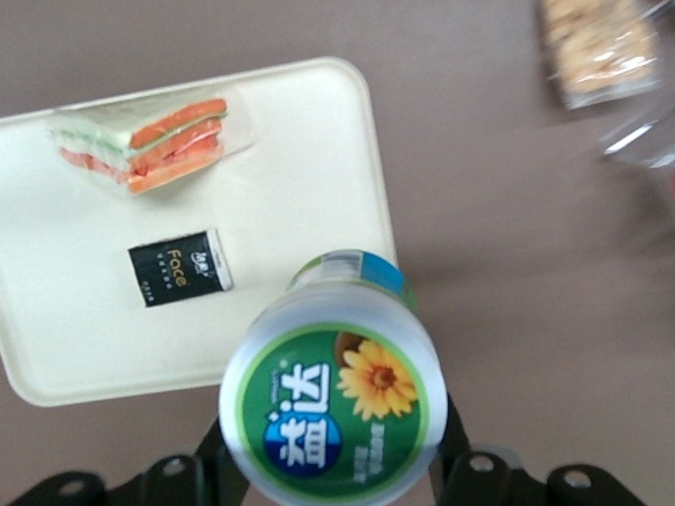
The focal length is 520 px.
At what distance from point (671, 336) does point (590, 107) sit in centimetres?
22.0

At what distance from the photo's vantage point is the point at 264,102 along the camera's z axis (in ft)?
1.459

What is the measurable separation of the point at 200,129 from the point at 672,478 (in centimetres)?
53.8

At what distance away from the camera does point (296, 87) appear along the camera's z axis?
438mm

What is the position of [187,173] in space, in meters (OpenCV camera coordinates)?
(-0.131, -0.070, 0.467)

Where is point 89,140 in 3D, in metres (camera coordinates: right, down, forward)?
(-0.185, -0.085, 0.402)

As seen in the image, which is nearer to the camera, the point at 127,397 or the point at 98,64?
the point at 98,64

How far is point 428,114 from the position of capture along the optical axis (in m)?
0.431

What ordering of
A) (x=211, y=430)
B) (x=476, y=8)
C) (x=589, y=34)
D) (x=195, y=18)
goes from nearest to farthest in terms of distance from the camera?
(x=211, y=430)
(x=589, y=34)
(x=476, y=8)
(x=195, y=18)

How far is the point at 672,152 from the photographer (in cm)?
41.3

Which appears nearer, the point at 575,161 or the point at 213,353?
the point at 575,161

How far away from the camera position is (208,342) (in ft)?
1.643

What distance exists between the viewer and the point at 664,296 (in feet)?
1.449

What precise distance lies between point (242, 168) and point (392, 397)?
0.368 meters

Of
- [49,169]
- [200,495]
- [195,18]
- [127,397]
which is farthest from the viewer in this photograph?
[127,397]

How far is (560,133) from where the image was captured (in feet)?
1.381

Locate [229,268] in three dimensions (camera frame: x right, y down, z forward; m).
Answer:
(-0.097, 0.014, 0.482)

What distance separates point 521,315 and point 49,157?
0.446 meters

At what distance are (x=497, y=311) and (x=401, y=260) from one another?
0.324 feet

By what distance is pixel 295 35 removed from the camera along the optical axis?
431 mm

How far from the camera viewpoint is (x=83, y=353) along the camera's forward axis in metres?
0.520

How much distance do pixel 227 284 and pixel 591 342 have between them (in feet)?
1.089

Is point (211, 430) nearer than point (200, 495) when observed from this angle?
No
